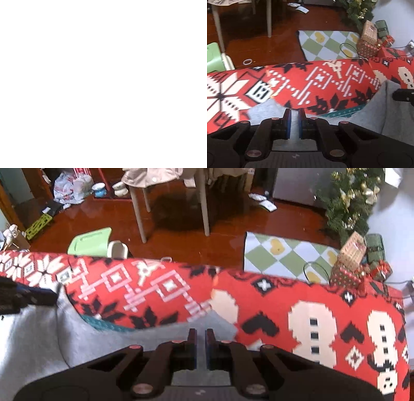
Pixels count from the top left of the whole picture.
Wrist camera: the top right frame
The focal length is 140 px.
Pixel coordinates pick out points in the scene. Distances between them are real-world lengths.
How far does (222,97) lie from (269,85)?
76 mm

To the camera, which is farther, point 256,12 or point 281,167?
point 256,12

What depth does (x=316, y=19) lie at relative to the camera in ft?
3.956

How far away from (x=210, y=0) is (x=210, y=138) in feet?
2.331

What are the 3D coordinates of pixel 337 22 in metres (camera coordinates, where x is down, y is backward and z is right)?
(-0.594, -1.264, 0.271)

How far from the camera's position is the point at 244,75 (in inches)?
8.06

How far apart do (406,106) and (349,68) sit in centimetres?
15.2

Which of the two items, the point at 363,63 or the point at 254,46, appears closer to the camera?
the point at 363,63

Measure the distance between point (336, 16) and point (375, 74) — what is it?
124.1cm

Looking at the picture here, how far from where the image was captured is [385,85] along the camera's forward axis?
10.22 inches

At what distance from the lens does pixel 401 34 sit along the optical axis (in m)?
0.955

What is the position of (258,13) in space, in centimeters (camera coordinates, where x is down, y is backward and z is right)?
(-61.3, -105.7, -44.6)

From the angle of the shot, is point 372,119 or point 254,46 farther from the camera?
point 254,46

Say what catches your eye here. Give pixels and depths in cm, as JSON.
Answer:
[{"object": "red patterned cloth", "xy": [220, 91], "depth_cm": 18.2}, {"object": "grey knit garment", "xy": [397, 114], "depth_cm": 22.9}, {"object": "checked mat", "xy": [327, 44], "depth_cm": 101.6}]

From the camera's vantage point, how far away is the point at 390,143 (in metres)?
0.065

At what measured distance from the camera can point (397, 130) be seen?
0.214 m

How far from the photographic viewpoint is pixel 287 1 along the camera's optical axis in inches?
49.21

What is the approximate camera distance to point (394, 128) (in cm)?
21.2
